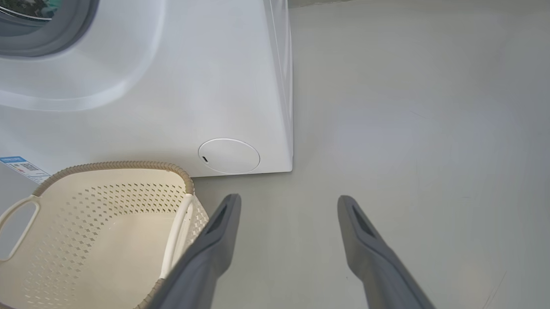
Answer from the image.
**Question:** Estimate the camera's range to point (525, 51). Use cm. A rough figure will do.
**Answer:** 58 centimeters

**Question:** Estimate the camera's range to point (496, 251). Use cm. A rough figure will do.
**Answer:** 35 centimeters

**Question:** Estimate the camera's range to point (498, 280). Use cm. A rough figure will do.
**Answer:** 32 centimeters

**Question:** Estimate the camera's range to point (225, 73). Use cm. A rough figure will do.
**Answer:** 30 centimeters

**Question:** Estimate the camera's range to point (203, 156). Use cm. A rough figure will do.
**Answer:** 45 centimeters

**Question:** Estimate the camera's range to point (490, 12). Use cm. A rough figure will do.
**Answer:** 69 centimeters

